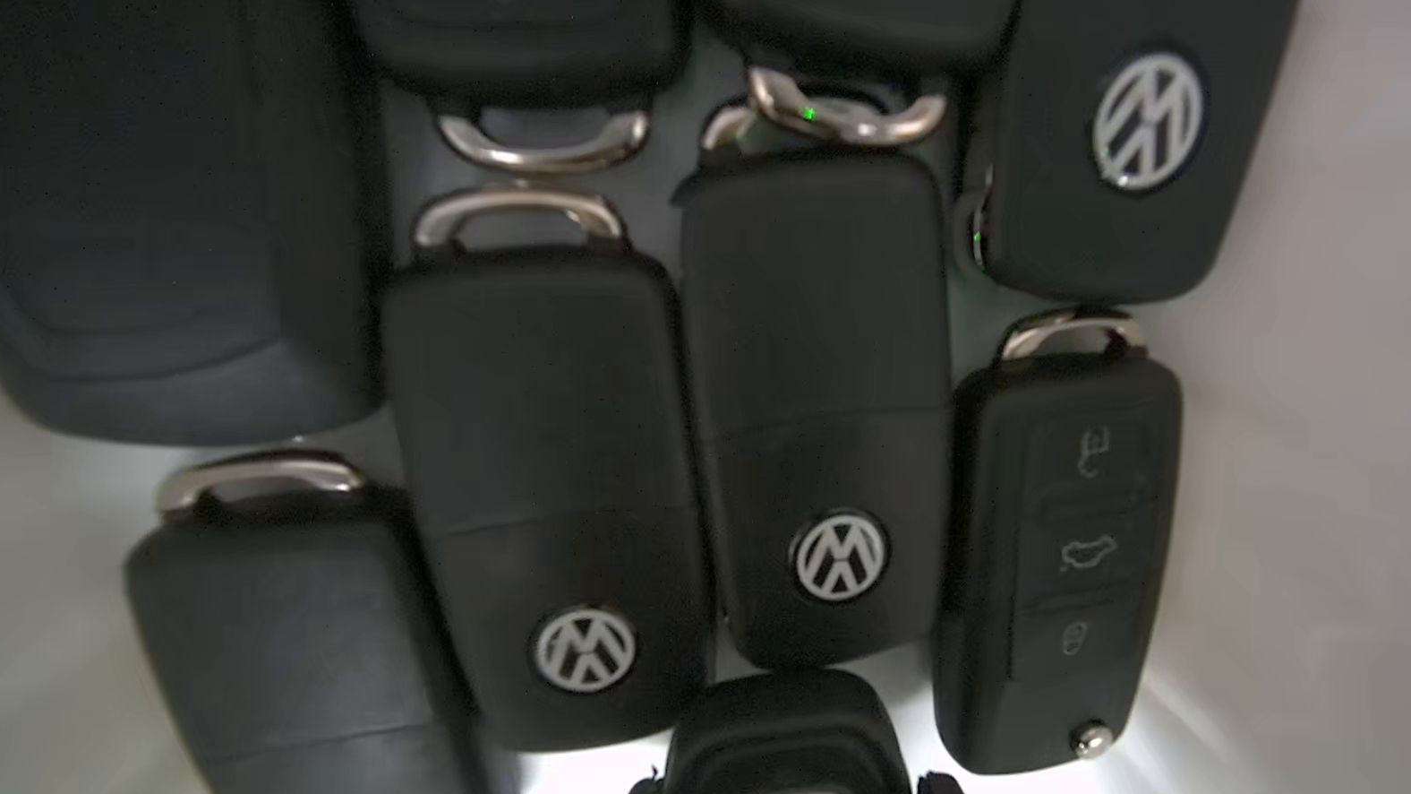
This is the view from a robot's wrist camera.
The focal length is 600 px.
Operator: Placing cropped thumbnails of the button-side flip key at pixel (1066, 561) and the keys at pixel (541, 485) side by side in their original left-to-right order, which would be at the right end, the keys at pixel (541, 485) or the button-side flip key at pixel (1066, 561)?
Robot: the button-side flip key
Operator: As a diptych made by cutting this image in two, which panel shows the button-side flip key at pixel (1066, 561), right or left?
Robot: right
